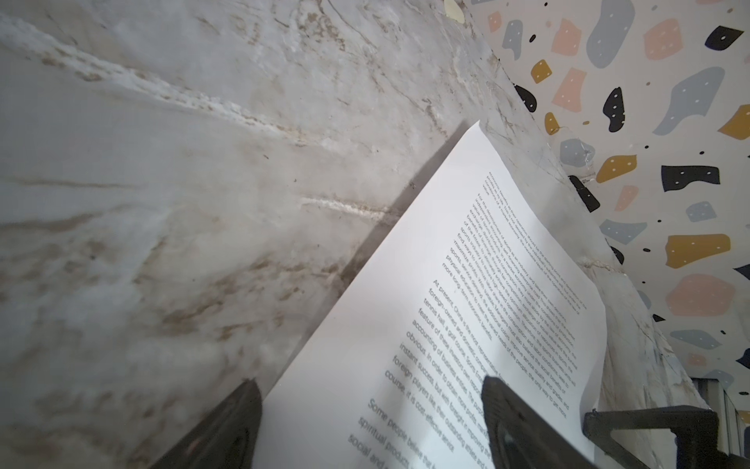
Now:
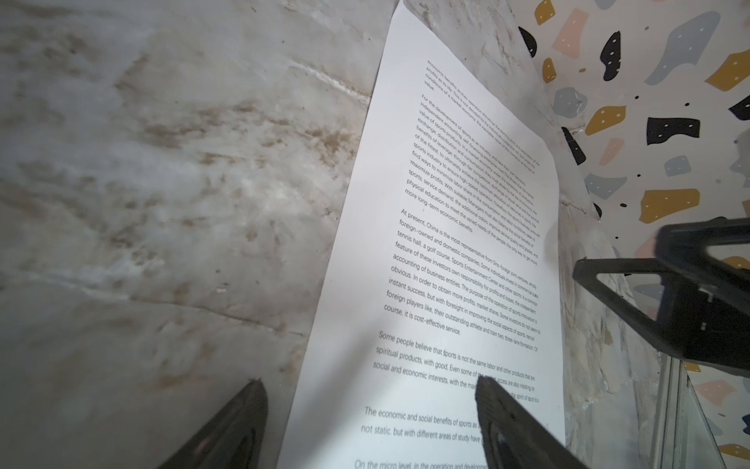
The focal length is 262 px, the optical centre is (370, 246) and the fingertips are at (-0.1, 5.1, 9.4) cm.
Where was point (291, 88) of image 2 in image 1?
[305, 227]
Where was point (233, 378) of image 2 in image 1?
out of view
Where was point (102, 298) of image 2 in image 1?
out of view
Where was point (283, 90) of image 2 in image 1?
[297, 232]
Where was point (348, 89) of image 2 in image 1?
[360, 210]
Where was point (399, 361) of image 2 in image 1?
out of view
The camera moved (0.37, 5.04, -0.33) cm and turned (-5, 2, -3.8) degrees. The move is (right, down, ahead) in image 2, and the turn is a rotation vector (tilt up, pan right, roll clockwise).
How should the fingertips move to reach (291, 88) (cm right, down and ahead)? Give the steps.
Same point in image 1: (305, 227)
Lens distortion: small, but non-square pixels can throw off triangulation
Depth ≈ 12.7 cm
Right of the camera ≈ -3.8 cm
Down from the camera ≈ -7.2 cm
From the fingertips = (right, down, depth) − fingertips = (-3.8, -7.2, 12.7) − (-0.1, 5.1, 9.4) = (-3.7, -12.3, 3.3) cm
If I closed now, would that point be between the fingertips? no
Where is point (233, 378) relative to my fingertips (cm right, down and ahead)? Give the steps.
Same point in image 1: out of view, so can't triangulate
Depth ≈ 9.3 cm
Right of the camera ≈ -4.9 cm
Down from the camera ≈ 4.4 cm
From the fingertips = (right, down, depth) − fingertips = (-4.9, 4.4, 9.3) − (-0.1, 5.1, 9.4) = (-4.8, -0.7, -0.1) cm
If I closed now, would that point be between the fingertips? maybe
